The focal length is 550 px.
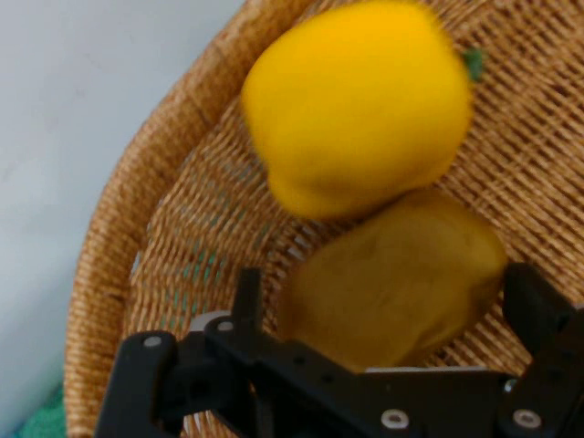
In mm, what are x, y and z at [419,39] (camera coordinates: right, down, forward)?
(38, -53, 166)

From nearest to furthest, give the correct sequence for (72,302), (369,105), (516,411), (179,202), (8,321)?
(516,411)
(369,105)
(72,302)
(179,202)
(8,321)

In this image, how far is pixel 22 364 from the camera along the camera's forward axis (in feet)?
0.924

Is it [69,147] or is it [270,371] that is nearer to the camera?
[270,371]

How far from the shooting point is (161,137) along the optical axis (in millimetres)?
203

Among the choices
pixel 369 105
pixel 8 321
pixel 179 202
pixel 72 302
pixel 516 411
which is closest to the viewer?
pixel 516 411

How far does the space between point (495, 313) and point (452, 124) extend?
8.4 cm

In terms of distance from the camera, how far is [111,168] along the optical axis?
29.0 cm

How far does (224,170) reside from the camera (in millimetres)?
227

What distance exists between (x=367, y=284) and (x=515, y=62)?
123 millimetres

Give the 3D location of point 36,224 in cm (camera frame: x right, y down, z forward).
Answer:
(-13.4, 0.4, 29.3)

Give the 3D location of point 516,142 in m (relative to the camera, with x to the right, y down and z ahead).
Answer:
(0.092, -0.031, 0.229)

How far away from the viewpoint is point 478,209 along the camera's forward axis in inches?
8.92

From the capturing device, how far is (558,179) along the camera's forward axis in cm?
22.3

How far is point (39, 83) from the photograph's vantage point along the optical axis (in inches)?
12.30

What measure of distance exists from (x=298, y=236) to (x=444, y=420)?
147mm

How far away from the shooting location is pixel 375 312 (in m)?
0.187

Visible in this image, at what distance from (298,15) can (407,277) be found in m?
0.108

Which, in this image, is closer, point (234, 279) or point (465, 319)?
point (465, 319)

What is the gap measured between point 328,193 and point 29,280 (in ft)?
0.597

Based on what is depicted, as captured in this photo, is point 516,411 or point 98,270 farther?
point 98,270

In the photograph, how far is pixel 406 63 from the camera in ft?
0.543
